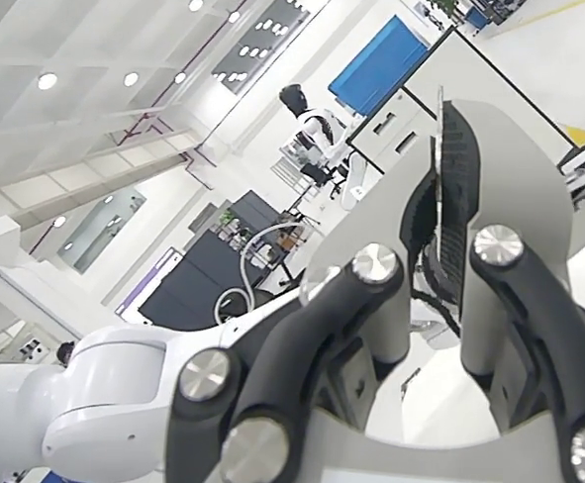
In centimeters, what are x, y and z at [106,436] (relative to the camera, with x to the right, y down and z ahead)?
(-16.1, 17.1, 50.7)

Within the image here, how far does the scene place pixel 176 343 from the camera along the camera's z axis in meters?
0.576

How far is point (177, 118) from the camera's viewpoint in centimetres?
757.4

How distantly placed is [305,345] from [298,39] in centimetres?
718.6

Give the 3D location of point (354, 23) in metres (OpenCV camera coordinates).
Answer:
(0.847, -3.099, 6.406)

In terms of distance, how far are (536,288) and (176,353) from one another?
0.510 m

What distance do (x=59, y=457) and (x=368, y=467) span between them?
0.520m

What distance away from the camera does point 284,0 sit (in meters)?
6.559

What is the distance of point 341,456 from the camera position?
0.076 meters

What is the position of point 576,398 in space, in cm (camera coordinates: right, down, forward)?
(4.2, 2.4, 6.8)

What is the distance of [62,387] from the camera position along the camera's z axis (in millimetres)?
537

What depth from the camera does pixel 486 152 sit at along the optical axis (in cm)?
10.0

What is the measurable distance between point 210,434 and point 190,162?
25.476 feet

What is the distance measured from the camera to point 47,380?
1.824ft

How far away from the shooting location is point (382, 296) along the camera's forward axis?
0.093m

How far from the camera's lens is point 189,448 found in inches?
3.40

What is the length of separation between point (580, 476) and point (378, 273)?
0.151ft
